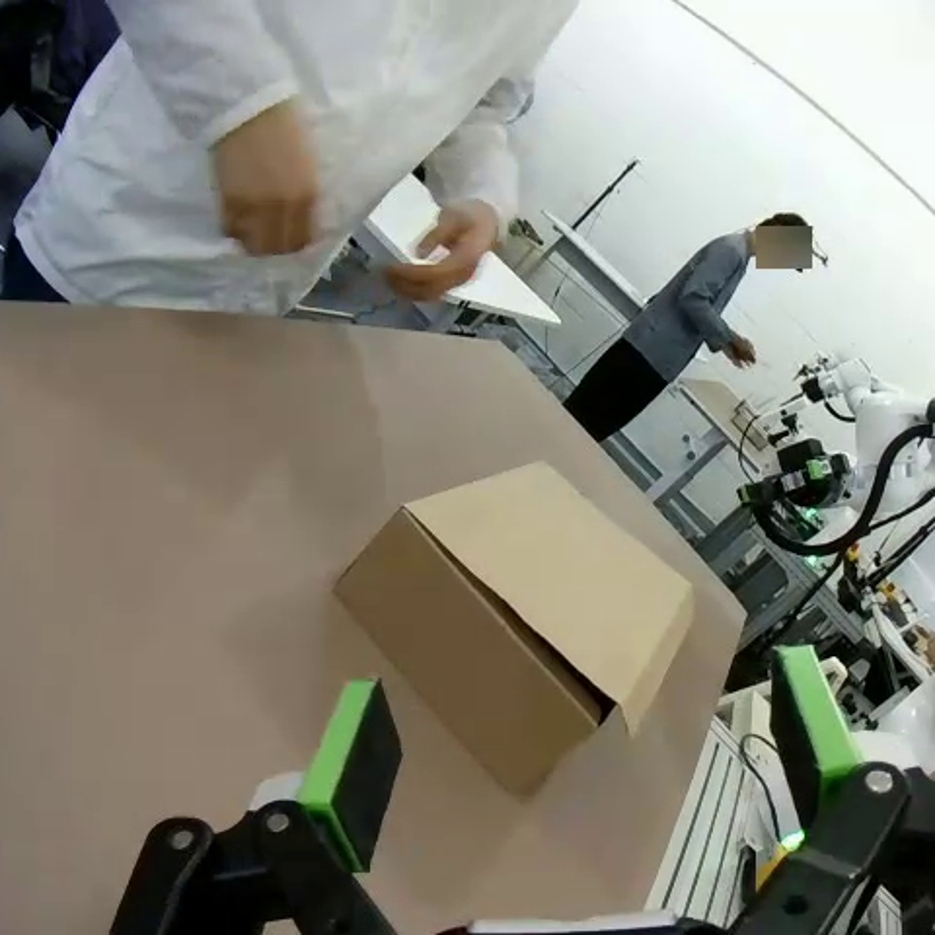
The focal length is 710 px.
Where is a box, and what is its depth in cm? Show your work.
Position in the image: (519, 608)
Edge pixels: (422, 501), (637, 728)
Size in the image = sqrt((637 - 422)^2 + (728 - 501)^2) = 313 px
Real size ≈ 19.8 cm
Distance from the camera = focal length * real size / size in the image = 710 * 19.8 / 313 = 44.9 cm
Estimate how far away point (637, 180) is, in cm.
419.1
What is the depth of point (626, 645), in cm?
47.1
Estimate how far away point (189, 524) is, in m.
0.39
